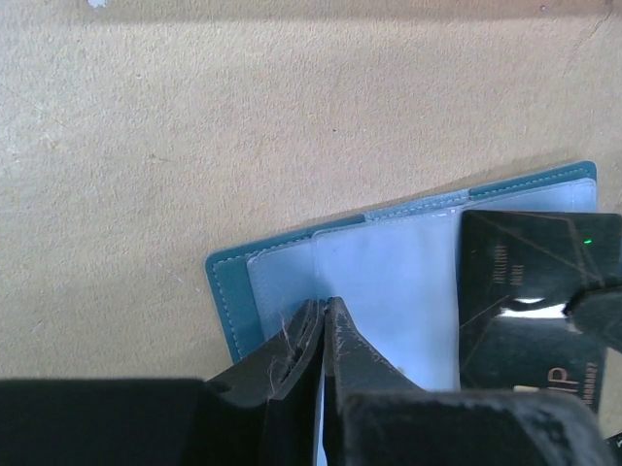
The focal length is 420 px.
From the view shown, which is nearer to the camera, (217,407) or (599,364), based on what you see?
(217,407)

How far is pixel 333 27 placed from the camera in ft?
0.447

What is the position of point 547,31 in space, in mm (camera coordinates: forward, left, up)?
(155, -92, 79)

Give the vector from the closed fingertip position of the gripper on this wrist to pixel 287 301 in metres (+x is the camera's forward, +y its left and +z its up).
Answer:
(0.003, 0.013, 0.002)

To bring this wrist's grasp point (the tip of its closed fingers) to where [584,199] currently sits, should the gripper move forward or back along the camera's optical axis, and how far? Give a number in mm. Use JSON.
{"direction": "forward", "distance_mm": 27}

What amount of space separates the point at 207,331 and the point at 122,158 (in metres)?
0.063

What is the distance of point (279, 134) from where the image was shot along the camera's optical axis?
14.0 centimetres

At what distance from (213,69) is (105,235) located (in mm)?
61

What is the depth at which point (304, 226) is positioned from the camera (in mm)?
149

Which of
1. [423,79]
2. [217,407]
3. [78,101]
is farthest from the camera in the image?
[423,79]

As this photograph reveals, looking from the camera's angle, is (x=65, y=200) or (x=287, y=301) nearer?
(x=65, y=200)

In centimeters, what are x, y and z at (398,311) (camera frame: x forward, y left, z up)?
(16.1, -3.5, -3.1)

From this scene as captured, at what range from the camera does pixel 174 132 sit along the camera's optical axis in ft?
0.433

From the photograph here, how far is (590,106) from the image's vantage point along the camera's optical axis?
6.62 inches

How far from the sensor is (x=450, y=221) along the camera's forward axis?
0.158 meters

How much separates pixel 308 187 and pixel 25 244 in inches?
3.42

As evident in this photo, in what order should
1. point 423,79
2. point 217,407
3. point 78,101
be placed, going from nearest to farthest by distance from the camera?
point 217,407, point 78,101, point 423,79

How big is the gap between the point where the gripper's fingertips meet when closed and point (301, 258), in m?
0.019

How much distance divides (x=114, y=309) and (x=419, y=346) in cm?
11.3

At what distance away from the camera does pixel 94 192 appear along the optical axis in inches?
5.14

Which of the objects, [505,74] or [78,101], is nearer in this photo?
[78,101]

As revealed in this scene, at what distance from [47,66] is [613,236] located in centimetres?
18.6

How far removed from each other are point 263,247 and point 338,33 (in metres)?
0.075

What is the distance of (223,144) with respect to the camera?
0.447 feet

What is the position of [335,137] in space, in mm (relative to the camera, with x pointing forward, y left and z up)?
(144, -9, 33)

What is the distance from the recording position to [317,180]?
0.146 metres

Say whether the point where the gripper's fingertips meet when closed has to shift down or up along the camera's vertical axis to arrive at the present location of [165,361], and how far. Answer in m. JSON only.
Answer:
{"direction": "down", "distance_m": 0.018}
